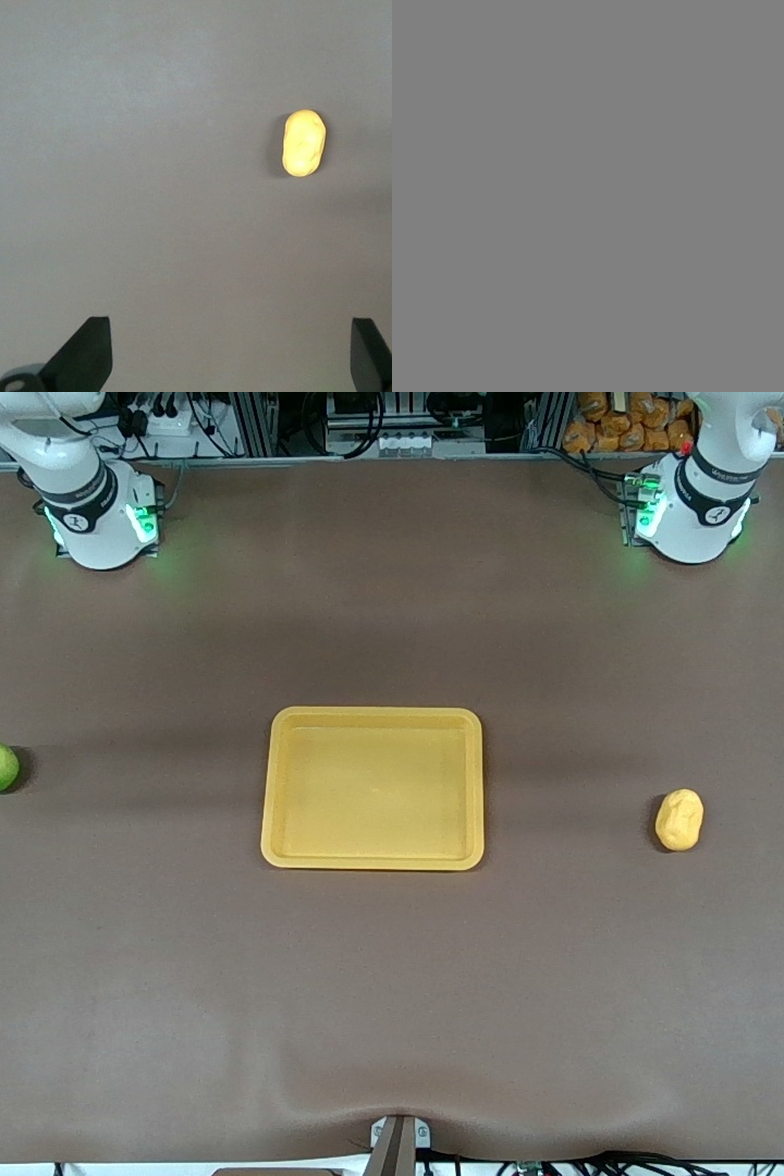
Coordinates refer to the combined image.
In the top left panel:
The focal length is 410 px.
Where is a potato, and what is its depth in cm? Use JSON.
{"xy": [303, 142], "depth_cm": 55.0}
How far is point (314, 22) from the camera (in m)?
0.573
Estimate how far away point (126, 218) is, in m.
0.641
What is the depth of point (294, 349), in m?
0.671
